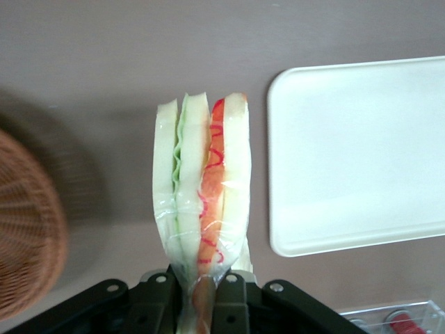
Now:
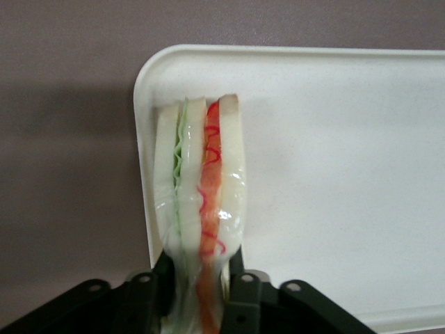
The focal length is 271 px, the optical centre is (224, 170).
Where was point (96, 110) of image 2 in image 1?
hidden
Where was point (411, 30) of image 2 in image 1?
[422, 44]
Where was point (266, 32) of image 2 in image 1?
[338, 54]
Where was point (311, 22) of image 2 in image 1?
[363, 46]
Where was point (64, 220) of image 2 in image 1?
hidden
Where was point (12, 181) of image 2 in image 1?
hidden
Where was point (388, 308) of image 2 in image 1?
[414, 223]
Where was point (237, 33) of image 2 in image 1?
[322, 56]
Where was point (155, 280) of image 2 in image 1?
on the gripper
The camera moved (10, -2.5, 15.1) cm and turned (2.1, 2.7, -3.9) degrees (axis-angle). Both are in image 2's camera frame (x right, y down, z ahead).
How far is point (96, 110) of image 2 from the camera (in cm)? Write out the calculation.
Same point in image 1: hidden, so can't triangulate
Estimated depth ≈ 17.9 cm
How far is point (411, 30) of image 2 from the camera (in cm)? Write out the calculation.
Same point in image 1: (422, 44)
Lens distortion: small
Without the rotation = (422, 44) rotated by (-2.1, -2.7, 3.9) degrees = (408, 72)
Shift in y = 72 − 30 = 42 px
Pixels from centre = 72 − 170 = -98 px
Depth = (focal length × move down − pixels from centre × move ahead) ÷ shift = (271 × (-2.5) − (-98) × 15.1) ÷ 42 = (-677.5 − (-1479.8)) ÷ 42 = 802.3 ÷ 42 = 19.1 cm
